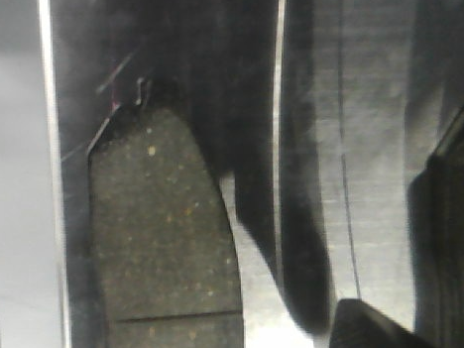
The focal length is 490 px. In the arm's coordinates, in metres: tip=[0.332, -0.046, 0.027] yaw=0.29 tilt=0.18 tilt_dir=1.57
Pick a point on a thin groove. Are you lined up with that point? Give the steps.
Thin groove: at (345, 193)
Where the gripper would land: (167, 332)
Gap right in the picture ≈ 0.047 m
Gap up in the picture ≈ 0.034 m
Picture right, in the arm's axes = (cos(yaw), sin(yaw)) = (cos(0.29), sin(0.29)) = (0.958, 0.286)
Picture up, in the arm's axes = (-sin(yaw), cos(yaw)) = (-0.286, 0.958)
Move = gap right × picture right + gap up × picture up = 0.047 × (0.958, 0.286) + 0.034 × (-0.286, 0.958) = (0.035, 0.046) m
Goal = tip + move = (0.332, -0.046) + (0.035, 0.046) = (0.367, 0.000) m
Distance to move = √(0.035² + 0.046²) = 0.058 m
Lined up (within 0.02 m)? 0.058 ≥ 0.02, so no
